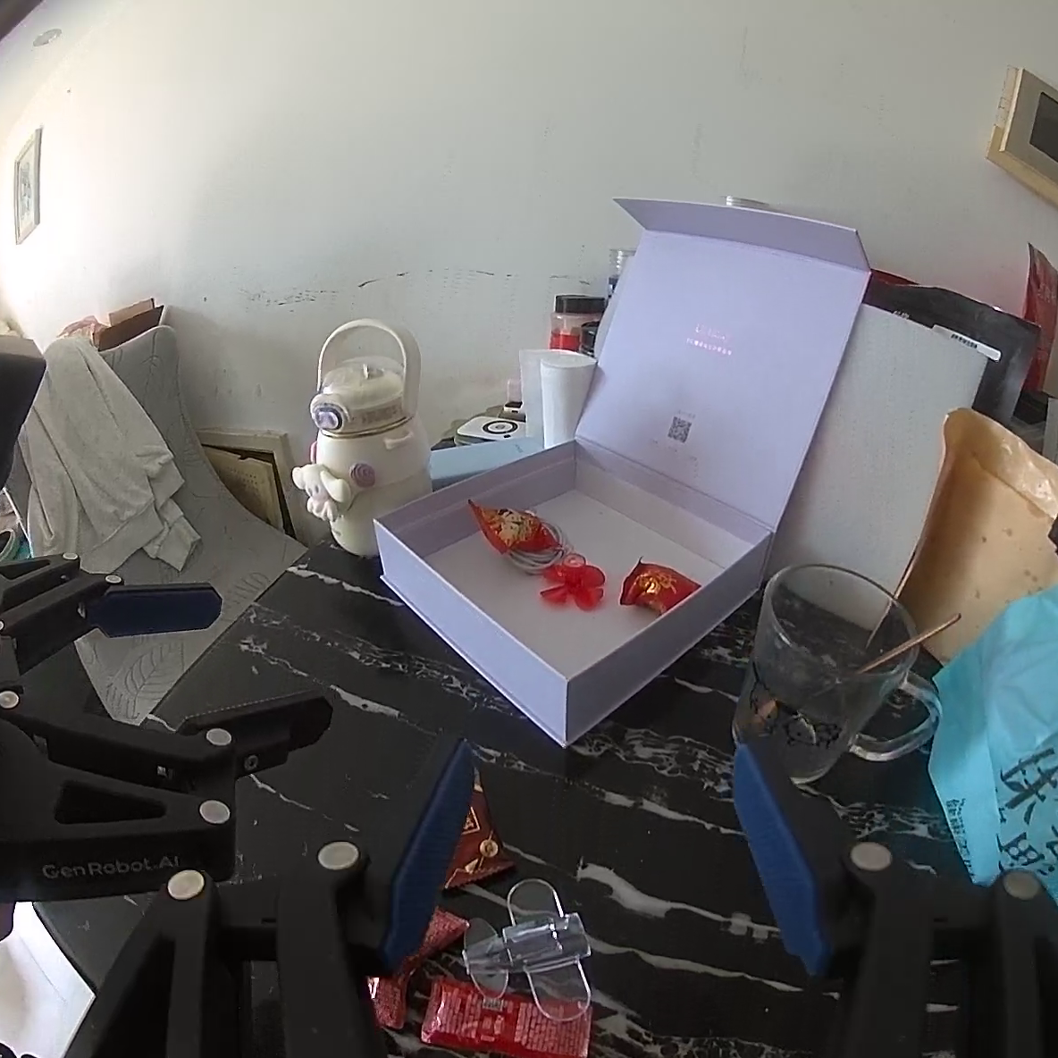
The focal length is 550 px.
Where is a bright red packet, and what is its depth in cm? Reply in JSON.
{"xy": [508, 1026], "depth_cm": 19.0}
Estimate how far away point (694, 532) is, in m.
0.466
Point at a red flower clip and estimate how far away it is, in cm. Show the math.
Pixel: (575, 588)
Edge pixels: (543, 575), (605, 587)
Apparent size = √((605 − 543)² + (587 − 575)²) = 63 px
Real size ≈ 4.9 cm
Depth = focal length × real size ÷ apparent size = 550 × 4.9 ÷ 63 = 42.8 cm
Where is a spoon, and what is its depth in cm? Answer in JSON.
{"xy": [915, 641], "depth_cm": 24.9}
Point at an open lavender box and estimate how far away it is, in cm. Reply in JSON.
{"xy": [481, 646], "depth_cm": 34.5}
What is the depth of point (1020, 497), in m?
0.278
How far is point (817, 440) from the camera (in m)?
0.381
